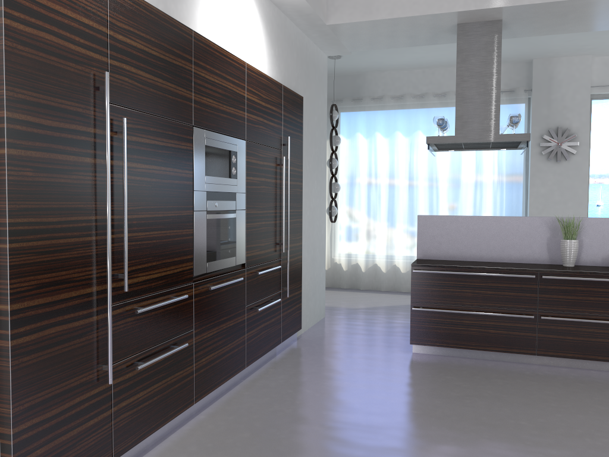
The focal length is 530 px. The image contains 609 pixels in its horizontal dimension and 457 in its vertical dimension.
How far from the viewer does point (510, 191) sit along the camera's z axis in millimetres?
7813

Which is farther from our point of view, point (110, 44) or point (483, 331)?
point (483, 331)

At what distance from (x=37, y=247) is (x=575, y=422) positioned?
11.0 feet

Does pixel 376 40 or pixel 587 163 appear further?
pixel 587 163

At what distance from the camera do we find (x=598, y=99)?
759 cm

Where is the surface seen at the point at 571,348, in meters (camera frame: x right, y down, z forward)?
(2.30, 1.03, 4.54)

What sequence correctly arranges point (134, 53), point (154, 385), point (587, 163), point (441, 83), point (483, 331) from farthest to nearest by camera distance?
1. point (441, 83)
2. point (587, 163)
3. point (483, 331)
4. point (154, 385)
5. point (134, 53)

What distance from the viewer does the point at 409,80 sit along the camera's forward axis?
828cm

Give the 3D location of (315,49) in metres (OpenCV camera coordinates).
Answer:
(0.12, -2.03, 5.96)

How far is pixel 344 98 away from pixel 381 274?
2.89 meters

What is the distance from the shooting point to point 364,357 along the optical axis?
486 centimetres

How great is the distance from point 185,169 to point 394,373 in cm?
244

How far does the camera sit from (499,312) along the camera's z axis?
4.71 meters

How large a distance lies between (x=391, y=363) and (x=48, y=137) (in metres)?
3.45

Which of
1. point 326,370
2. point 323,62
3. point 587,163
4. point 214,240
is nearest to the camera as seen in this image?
point 214,240

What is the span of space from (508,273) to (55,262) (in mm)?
3756

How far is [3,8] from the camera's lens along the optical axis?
2004 millimetres

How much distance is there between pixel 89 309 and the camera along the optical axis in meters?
2.48

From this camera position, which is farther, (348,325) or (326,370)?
(348,325)

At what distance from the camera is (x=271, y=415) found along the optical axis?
3.53m

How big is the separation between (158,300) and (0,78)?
56.8 inches

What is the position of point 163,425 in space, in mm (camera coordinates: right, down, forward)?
(-827, 1155, 3100)

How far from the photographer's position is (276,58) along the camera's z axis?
191 inches
